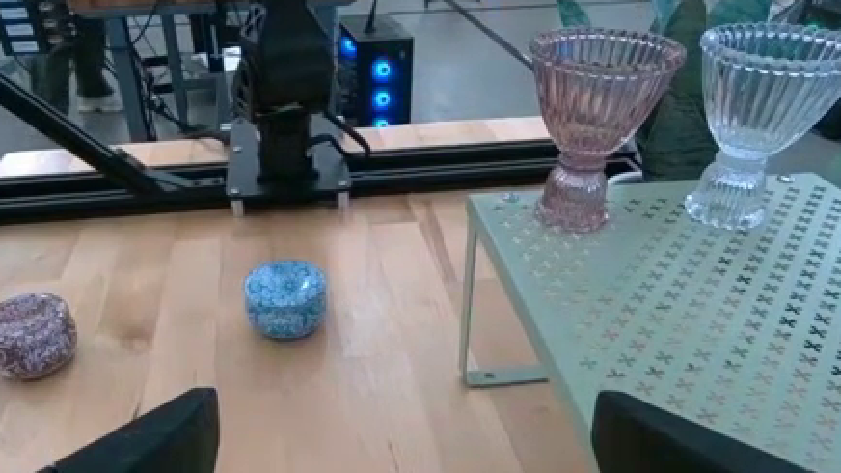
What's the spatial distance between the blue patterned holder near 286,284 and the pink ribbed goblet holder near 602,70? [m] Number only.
0.264
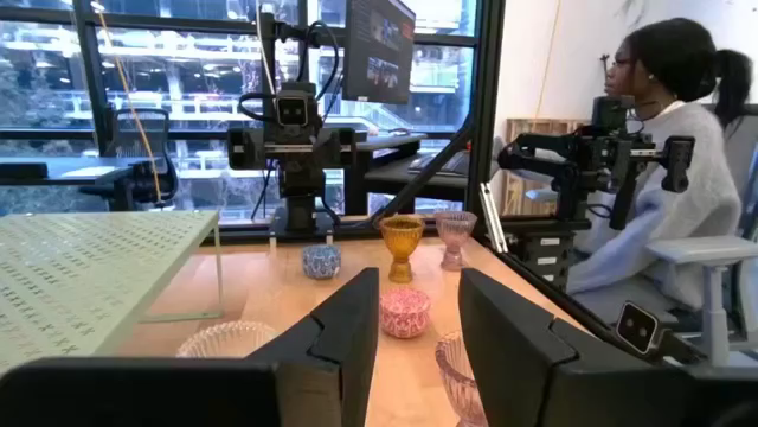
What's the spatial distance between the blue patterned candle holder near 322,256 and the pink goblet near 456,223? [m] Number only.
0.225
